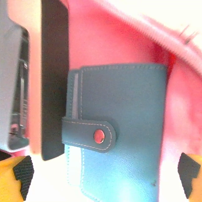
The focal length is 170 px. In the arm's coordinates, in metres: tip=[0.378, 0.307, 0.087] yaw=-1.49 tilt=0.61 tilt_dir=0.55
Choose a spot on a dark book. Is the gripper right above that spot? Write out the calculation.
Dark book: pixel (54, 63)
Spot straight below the gripper: (115, 154)
Gap right in the picture ≈ -0.050 m
Gap up in the picture ≈ 0.071 m
Picture right, in the arm's axes = (cos(yaw), sin(yaw)) = (cos(-1.49), sin(-1.49)) = (0.081, -0.997)
Picture up, in the arm's axes = (-sin(yaw), cos(yaw)) = (0.997, 0.081)
Move = gap right * picture right + gap up * picture up = -0.050 * (0.081, -0.997) + 0.071 * (0.997, 0.081) = (0.067, 0.056) m
Target = tip + move = (0.378, 0.307) + (0.067, 0.056) = (0.445, 0.363) m
Length of the move = sqrt(0.067^2 + 0.056^2) = 0.087 m
Lined up (within 0.02 m)? 0.087 >= 0.02, so no
